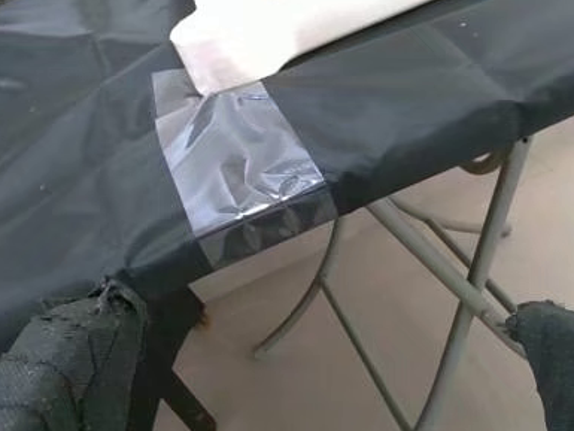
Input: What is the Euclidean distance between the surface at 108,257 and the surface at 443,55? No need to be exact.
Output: 17 cm.
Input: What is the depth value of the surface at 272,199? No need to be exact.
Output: 23 cm.
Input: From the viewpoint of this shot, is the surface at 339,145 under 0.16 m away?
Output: No.
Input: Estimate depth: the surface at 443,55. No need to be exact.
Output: 27 cm.
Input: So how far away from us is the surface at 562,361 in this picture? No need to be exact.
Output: 9 cm.
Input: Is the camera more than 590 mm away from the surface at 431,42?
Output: No.
